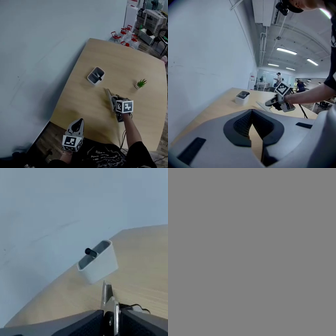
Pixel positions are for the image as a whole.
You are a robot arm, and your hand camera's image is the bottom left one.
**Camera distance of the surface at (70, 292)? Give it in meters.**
approximately 0.308 m

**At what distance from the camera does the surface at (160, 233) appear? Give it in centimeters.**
approximately 35.5 cm

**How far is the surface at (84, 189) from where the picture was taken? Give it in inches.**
approximately 26.3 in

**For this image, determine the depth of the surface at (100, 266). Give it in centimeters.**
approximately 27.0 cm

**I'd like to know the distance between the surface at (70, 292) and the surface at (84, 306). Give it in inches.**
approximately 4.2 in

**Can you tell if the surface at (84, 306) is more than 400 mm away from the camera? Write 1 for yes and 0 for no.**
0

